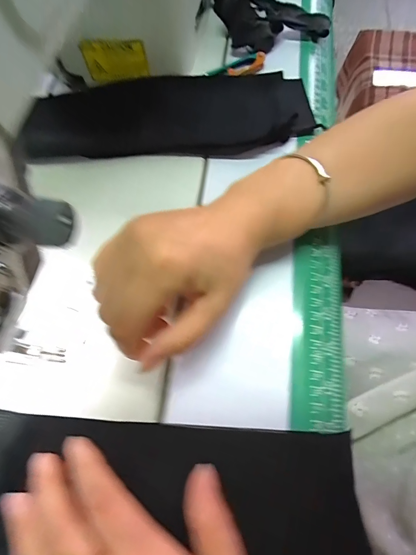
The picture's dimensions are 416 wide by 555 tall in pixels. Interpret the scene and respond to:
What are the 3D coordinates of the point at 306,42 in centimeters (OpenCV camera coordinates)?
(10.3, -24.5, 32.8)

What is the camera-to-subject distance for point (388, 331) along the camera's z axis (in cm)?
37.7

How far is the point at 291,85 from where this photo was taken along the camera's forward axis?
30.5 cm

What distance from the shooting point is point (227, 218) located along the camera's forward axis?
0.193 meters

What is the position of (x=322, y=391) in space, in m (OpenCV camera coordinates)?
(0.075, 0.074, 0.205)

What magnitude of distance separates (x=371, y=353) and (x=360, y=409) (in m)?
0.065

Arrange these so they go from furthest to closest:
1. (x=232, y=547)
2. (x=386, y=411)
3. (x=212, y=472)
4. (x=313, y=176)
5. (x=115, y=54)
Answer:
(x=386, y=411)
(x=115, y=54)
(x=313, y=176)
(x=212, y=472)
(x=232, y=547)

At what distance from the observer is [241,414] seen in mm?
198

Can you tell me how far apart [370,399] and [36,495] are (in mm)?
304

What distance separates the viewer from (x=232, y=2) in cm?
32.5

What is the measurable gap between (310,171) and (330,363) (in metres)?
0.131

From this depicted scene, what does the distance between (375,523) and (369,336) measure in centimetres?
18.3

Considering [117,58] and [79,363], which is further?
[117,58]

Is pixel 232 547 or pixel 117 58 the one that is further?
pixel 117 58

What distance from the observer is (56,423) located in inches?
7.96

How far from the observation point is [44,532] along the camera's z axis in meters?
0.160

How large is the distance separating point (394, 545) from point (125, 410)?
0.279 m

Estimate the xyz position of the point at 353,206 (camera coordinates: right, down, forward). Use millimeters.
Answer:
(104, -51, 224)

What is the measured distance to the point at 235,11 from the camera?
32.3cm

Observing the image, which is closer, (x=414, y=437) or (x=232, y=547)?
(x=232, y=547)

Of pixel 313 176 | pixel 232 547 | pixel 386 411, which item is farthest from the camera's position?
pixel 386 411

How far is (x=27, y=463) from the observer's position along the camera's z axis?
0.626ft

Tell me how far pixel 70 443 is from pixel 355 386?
297 millimetres
